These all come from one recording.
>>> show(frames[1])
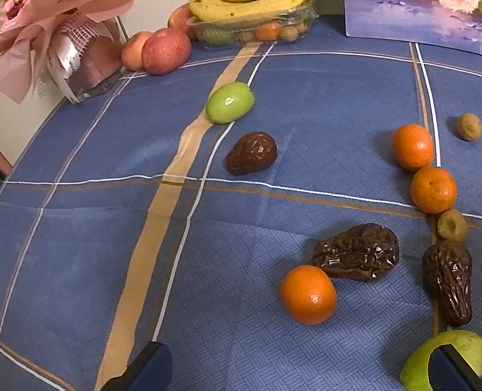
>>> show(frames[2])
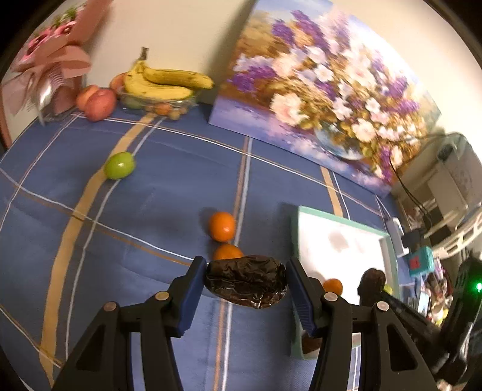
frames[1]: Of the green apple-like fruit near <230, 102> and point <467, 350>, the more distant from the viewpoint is the green apple-like fruit near <230, 102>.
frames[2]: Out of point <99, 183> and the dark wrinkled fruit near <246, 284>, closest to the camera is the dark wrinkled fruit near <246, 284>.
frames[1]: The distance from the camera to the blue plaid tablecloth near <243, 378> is 17 cm.
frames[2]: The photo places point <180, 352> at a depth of 16 cm.
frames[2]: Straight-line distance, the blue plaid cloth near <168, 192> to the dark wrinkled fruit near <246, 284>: 20 cm.
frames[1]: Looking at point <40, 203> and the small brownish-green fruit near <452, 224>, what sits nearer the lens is the small brownish-green fruit near <452, 224>.
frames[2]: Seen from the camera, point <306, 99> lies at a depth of 33 cm.
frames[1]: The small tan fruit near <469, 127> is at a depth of 22 cm.
